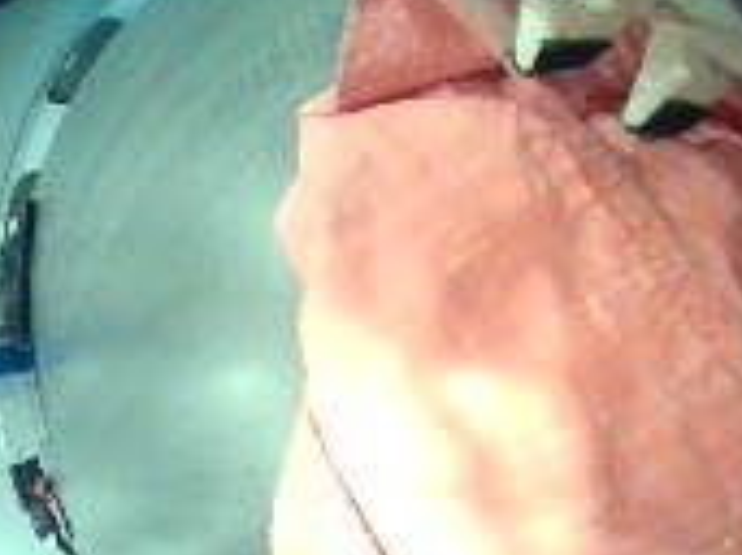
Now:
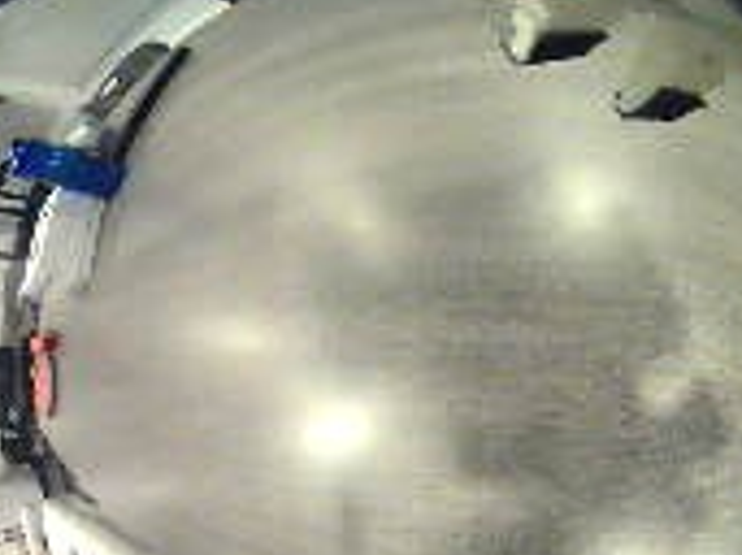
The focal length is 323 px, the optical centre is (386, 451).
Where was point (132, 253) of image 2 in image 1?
[58, 424]
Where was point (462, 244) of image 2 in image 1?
[163, 434]
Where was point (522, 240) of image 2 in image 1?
[187, 420]
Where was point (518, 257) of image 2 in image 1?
[191, 440]
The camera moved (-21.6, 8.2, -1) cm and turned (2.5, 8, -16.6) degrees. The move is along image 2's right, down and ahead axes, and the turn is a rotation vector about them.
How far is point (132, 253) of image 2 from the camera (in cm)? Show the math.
In image 1: (58, 424)
Lens distortion: too large to triangulate
Depth: about 33.0 cm
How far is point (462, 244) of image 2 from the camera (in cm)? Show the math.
In image 1: (163, 434)
Lens distortion: too large to triangulate
Depth: about 18.3 cm
